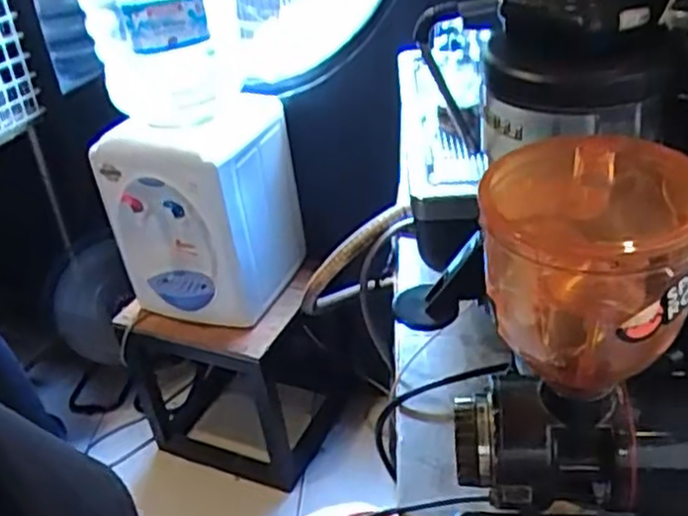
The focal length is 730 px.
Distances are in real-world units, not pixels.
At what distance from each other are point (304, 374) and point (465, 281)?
1.441 m

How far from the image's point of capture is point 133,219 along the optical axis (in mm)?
1475

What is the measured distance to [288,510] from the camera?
1757 millimetres

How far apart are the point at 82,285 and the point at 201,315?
0.467 metres

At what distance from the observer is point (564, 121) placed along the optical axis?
0.438m

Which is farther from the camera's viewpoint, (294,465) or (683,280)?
(294,465)

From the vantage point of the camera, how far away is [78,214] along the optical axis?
6.013 ft

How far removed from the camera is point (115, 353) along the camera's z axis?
183.5 centimetres

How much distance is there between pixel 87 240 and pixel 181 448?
579 mm

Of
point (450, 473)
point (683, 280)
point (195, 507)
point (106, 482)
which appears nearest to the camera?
point (683, 280)

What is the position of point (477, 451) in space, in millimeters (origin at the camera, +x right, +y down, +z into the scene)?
(78, 113, 424)

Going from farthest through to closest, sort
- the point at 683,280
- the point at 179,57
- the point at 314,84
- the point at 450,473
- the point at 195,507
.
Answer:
the point at 195,507 → the point at 314,84 → the point at 179,57 → the point at 450,473 → the point at 683,280

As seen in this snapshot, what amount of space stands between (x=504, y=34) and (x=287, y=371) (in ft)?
5.241

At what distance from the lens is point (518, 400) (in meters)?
0.428

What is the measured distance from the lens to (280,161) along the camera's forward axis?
1.586 m

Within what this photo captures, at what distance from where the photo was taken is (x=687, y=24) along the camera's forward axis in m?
0.478

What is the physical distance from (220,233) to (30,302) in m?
0.800

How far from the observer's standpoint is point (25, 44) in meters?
1.654

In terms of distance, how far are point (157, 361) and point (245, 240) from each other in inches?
24.19

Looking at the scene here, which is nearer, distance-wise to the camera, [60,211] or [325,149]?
[325,149]

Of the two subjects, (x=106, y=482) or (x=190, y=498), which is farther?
(x=190, y=498)

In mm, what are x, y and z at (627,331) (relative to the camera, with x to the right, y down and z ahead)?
(124, 32, 318)

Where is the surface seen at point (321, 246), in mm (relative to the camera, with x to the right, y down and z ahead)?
(-51, -26, 1658)
